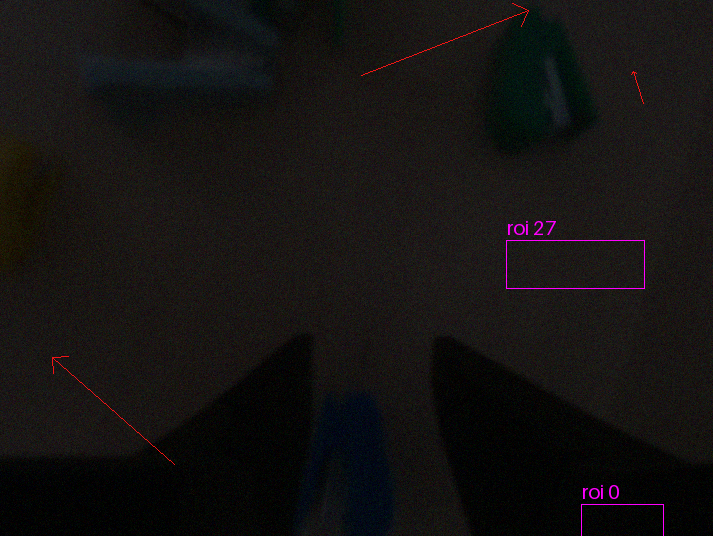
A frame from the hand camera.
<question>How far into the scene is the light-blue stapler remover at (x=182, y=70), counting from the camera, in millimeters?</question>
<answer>I'd estimate 136 mm.</answer>
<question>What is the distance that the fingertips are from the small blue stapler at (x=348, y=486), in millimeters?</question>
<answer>47 mm in a straight line.</answer>
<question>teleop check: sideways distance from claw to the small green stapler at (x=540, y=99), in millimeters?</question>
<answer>Probably 48 mm to the right.</answer>
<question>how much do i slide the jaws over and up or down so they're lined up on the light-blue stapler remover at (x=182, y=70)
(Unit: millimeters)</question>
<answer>52 mm to the left and 61 mm up, then it's aligned.</answer>
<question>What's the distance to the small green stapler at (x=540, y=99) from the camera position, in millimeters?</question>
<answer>Somewhere near 139 mm.</answer>
